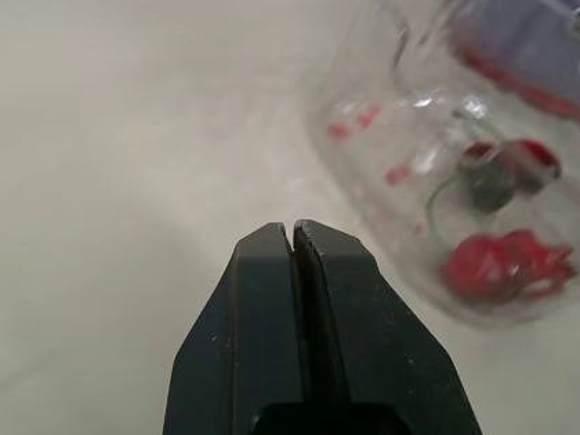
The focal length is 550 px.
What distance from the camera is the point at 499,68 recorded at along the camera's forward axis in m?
0.373

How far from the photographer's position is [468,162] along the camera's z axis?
0.924ft

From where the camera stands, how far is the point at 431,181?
280 mm

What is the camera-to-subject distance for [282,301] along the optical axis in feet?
0.234

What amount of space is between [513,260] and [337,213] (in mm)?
71

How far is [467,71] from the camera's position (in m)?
0.373

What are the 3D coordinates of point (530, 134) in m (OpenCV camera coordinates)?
(0.151, -0.053, 0.355)

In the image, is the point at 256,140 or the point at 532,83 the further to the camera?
the point at 532,83

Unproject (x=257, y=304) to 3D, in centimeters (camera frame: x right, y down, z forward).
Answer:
(-0.4, 1.1, 7.0)

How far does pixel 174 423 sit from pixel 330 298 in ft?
0.080

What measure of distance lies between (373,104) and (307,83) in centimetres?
3.9

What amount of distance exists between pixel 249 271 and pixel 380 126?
22.8 centimetres

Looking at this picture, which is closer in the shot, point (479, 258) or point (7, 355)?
point (7, 355)

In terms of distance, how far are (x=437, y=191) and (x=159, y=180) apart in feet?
0.466

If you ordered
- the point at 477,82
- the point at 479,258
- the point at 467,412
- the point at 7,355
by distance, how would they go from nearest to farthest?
the point at 467,412, the point at 7,355, the point at 479,258, the point at 477,82

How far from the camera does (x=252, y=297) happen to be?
7.2 cm

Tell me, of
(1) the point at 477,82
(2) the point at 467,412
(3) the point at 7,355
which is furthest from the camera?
(1) the point at 477,82

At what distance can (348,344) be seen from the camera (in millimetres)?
65

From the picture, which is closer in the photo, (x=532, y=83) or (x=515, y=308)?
(x=515, y=308)

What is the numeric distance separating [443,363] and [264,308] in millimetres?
22

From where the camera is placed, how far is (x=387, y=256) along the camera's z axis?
23.1 centimetres

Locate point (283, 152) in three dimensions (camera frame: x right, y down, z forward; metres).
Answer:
(-0.003, -0.030, 0.248)

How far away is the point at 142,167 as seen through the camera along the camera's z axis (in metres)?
0.205
